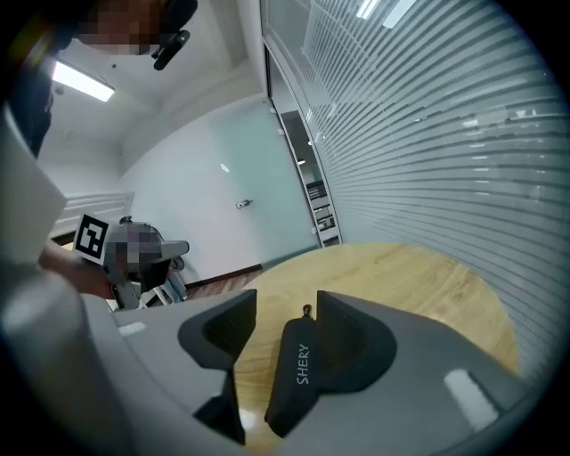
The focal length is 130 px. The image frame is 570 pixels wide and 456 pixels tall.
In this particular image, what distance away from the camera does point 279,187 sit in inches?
65.46

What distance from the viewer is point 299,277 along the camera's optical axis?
38.6 centimetres

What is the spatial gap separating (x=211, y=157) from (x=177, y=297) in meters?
2.121

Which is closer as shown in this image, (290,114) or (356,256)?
(356,256)

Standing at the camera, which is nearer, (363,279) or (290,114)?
(363,279)

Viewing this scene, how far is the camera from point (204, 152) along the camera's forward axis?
151.2cm

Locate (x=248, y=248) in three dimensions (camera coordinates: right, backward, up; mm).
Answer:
(-534, -1841, -326)

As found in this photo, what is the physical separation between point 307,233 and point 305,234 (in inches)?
1.08

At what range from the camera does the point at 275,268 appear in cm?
48.3

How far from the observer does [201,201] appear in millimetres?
1661

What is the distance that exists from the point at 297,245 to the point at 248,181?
1.071 metres

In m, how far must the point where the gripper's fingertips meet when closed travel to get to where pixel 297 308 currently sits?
0.226

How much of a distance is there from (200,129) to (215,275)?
2191mm

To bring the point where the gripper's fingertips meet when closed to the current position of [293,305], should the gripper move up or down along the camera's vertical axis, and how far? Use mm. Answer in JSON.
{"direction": "down", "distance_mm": 138}

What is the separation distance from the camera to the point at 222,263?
188.4cm

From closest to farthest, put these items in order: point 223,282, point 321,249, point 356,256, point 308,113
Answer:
point 356,256
point 321,249
point 308,113
point 223,282

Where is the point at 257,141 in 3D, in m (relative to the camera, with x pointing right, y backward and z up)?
(-0.364, -1.512, 1.070)

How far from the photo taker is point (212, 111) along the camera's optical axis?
1.387 m

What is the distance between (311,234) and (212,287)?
172.5 cm

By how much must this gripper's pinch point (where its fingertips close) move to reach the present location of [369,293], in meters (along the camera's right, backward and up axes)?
(0.182, -0.135, -0.091)

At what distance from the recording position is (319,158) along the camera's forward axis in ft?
2.558

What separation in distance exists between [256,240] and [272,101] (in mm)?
1905

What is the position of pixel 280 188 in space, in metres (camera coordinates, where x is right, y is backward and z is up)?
(-0.084, -1.665, 0.477)

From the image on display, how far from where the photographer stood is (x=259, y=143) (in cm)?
152.2

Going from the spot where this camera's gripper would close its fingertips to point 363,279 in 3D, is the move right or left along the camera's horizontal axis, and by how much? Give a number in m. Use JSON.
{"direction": "right", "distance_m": 0.192}

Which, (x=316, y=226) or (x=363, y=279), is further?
(x=316, y=226)

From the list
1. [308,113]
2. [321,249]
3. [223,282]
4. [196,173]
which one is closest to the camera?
[321,249]
